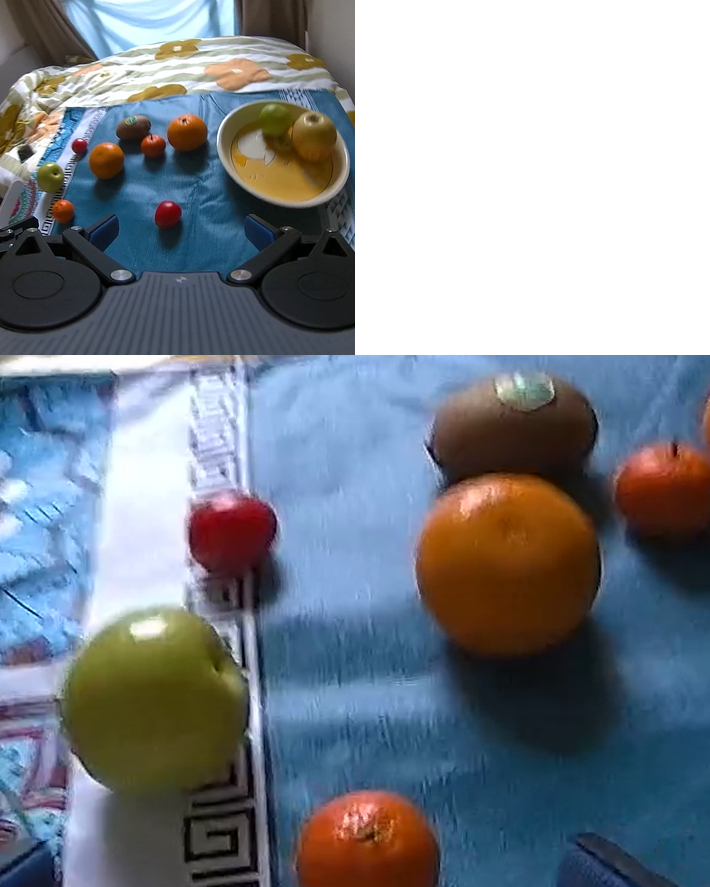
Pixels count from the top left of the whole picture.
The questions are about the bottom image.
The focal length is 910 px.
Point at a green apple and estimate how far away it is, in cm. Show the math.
Location: (154, 699)
Edges: (60, 715), (247, 688)
Apparent size = √((247 - 60)² + (715 - 688)²) = 189 px
Real size ≈ 5.5 cm
Depth = focal length · real size / apparent size = 910 · 5.5 / 189 = 26.5 cm
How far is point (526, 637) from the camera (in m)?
0.274
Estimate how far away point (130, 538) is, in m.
0.362
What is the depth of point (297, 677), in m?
0.301
